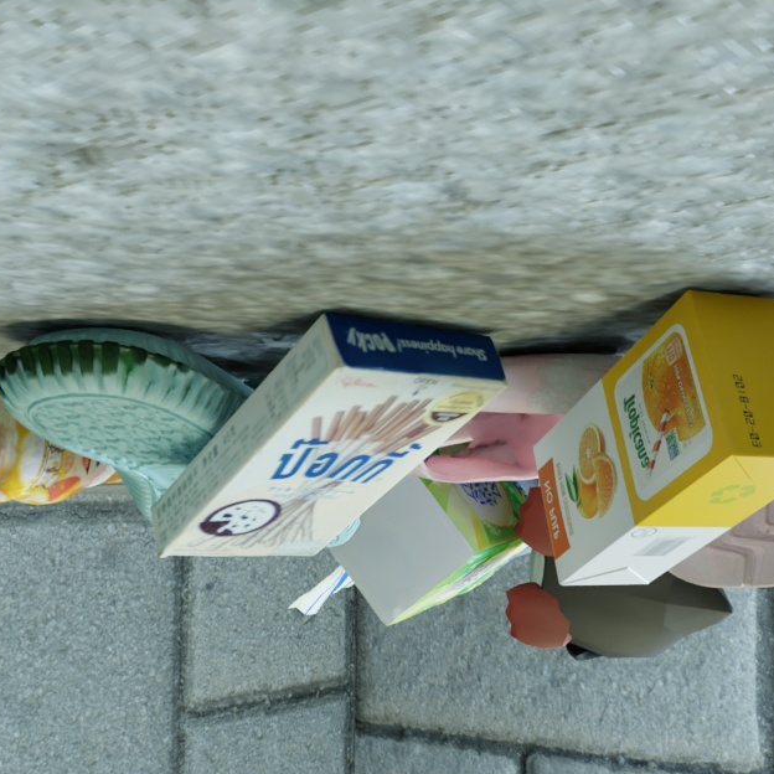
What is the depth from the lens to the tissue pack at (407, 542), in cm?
78.5
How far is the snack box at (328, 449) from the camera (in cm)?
46.4
